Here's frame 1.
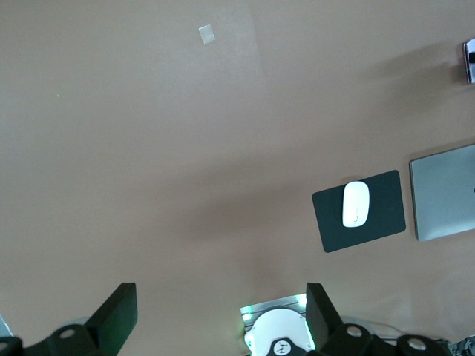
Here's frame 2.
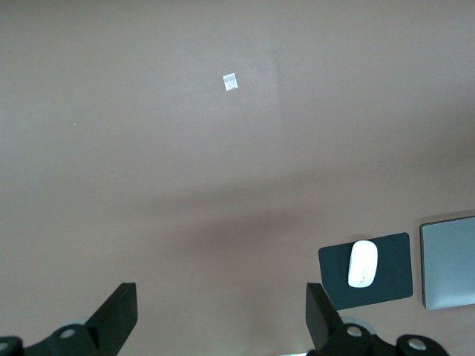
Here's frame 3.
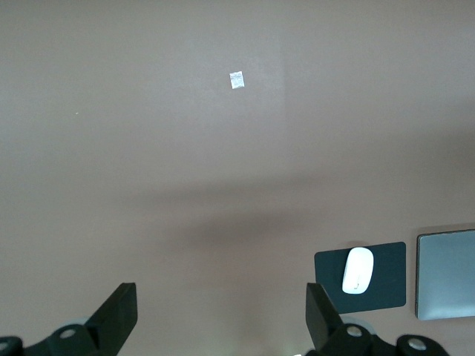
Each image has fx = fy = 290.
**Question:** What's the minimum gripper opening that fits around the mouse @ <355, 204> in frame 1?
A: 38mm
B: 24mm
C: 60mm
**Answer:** C

